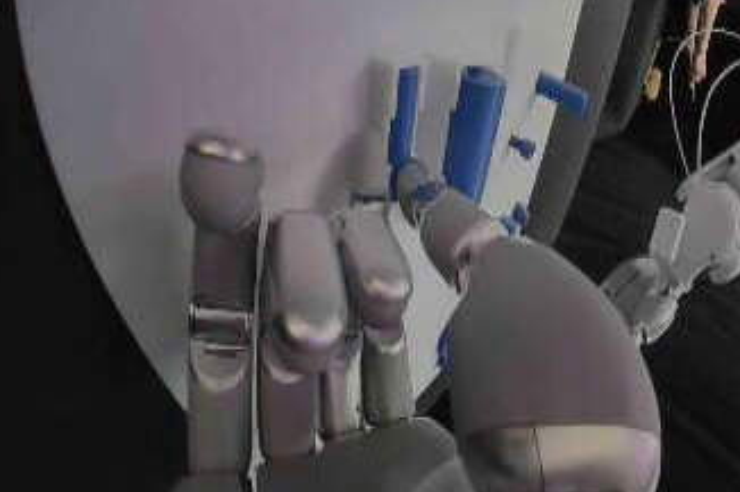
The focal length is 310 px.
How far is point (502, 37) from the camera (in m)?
0.175
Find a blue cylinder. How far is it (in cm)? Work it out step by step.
Position in the image: (473, 128)
Edge pixels: (450, 127), (494, 137)
Apparent size = sqrt((494 - 450)**2 + (137 - 127)**2) = 45 px
True size ~ 2.2 cm
Depth = focal length * true size / apparent size = 310 * 2.2 / 45 = 15.2 cm
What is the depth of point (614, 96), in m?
1.174
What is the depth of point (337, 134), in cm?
11.9
